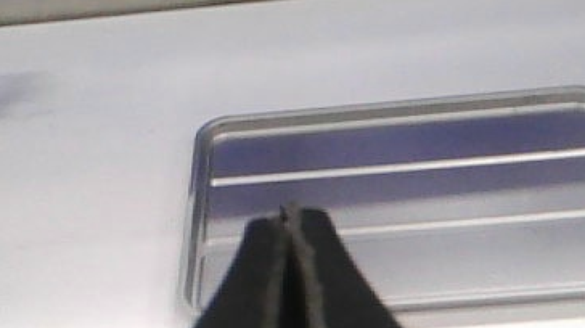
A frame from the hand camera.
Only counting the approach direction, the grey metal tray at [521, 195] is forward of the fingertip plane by 25.3 centimeters.
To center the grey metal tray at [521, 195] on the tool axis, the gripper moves 11.9 centimeters right and 13.4 centimeters down.
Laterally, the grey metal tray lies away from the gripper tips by 11.9 centimeters right.
